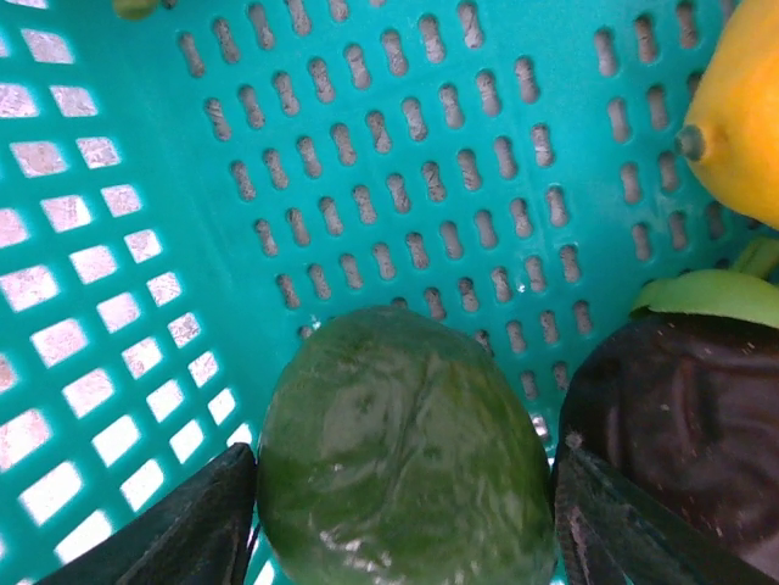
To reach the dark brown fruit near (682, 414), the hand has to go right.
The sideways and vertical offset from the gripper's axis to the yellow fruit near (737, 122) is 58 mm right and 63 mm up.
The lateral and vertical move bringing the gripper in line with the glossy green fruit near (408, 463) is 1 mm right and 10 mm up.
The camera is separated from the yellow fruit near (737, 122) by 83 mm.
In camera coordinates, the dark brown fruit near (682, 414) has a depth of 84 mm.
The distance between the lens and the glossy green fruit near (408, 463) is 82 mm.
